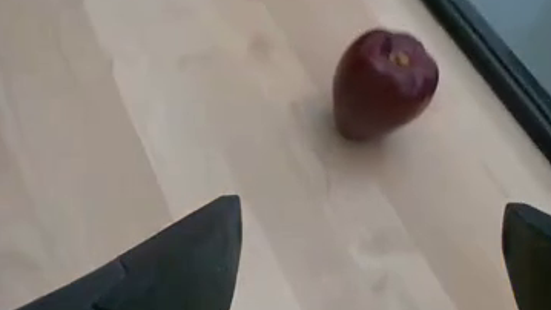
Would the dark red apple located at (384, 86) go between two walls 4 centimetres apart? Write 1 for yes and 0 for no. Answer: 0
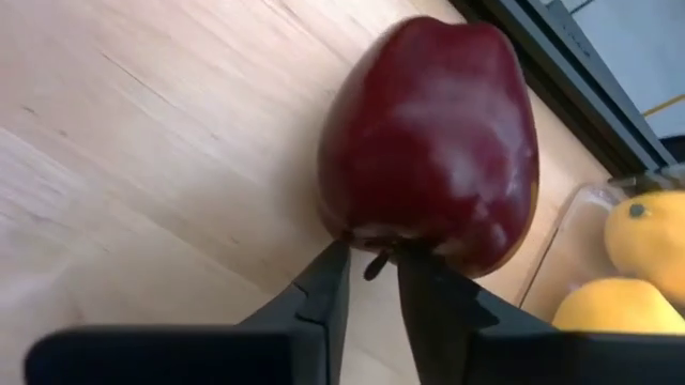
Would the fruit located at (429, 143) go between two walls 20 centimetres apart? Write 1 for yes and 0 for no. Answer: 1
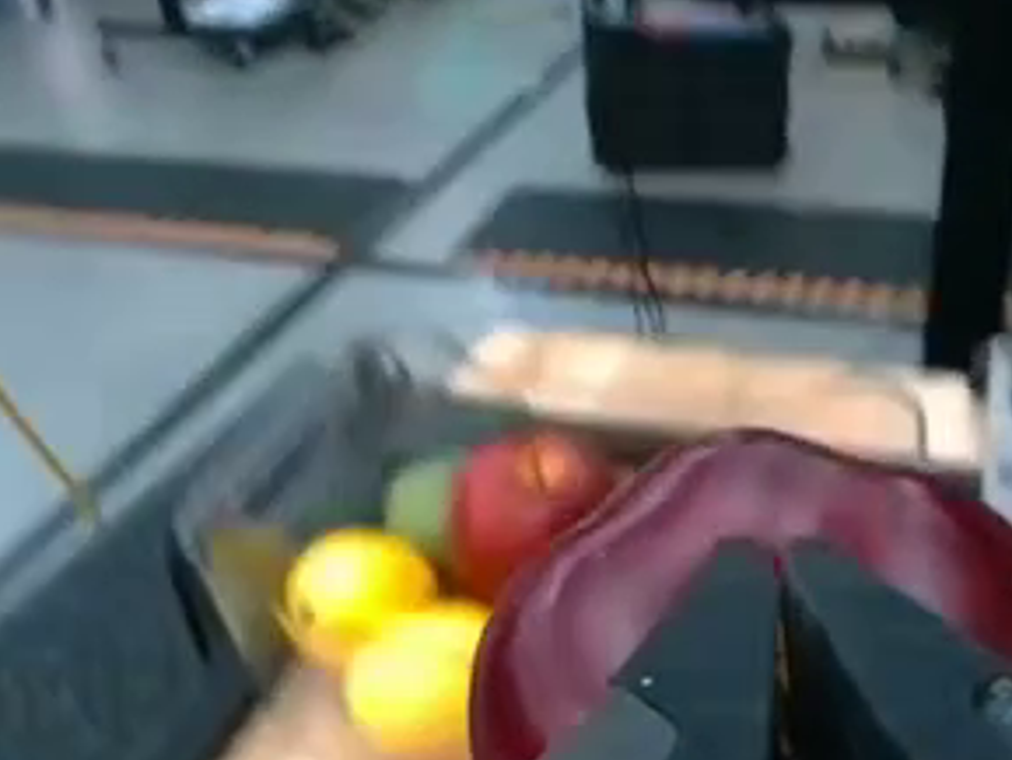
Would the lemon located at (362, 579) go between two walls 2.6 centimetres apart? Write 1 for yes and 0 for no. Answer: 0
